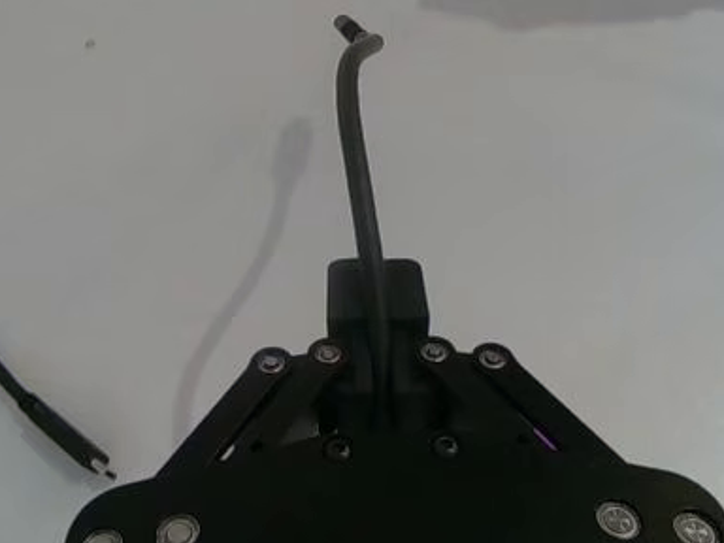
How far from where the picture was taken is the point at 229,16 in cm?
37.6

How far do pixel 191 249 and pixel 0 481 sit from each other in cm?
10.3

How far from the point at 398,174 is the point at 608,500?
205 mm

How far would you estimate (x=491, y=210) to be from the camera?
0.282 meters

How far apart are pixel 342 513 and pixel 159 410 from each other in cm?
15.9

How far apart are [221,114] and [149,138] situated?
0.034 metres

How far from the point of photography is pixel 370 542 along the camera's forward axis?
10.0 cm

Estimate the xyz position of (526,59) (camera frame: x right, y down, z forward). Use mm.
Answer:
(74, -95, 331)

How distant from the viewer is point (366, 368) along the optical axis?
0.153m

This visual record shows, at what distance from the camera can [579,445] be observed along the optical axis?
13.1 centimetres

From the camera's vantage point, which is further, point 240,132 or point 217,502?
point 240,132

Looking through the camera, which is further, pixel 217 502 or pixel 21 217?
pixel 21 217

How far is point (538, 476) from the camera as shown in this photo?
0.110 m

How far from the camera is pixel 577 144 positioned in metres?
0.297

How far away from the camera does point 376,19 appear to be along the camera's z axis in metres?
0.360

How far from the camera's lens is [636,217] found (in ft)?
0.894

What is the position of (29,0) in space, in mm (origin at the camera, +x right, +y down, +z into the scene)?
(-187, -152, 407)

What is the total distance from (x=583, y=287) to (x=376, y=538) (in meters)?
0.176

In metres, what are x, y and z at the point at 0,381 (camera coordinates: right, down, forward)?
(-0.126, 0.038, 0.259)

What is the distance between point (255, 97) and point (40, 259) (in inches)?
4.61

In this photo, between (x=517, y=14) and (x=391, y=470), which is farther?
(x=517, y=14)

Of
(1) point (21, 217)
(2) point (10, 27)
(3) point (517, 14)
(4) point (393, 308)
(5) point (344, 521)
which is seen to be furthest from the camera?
(2) point (10, 27)

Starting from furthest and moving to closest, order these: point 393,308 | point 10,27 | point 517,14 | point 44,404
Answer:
point 10,27, point 517,14, point 44,404, point 393,308
